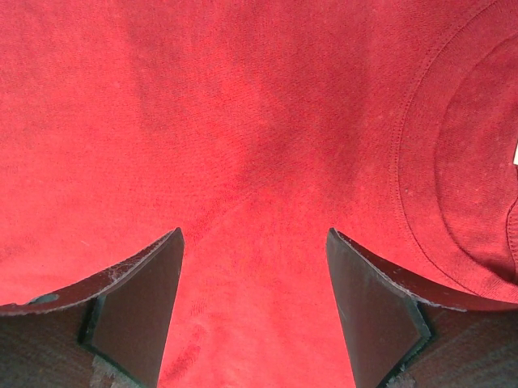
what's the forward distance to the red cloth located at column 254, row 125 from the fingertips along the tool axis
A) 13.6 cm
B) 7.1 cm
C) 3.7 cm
B
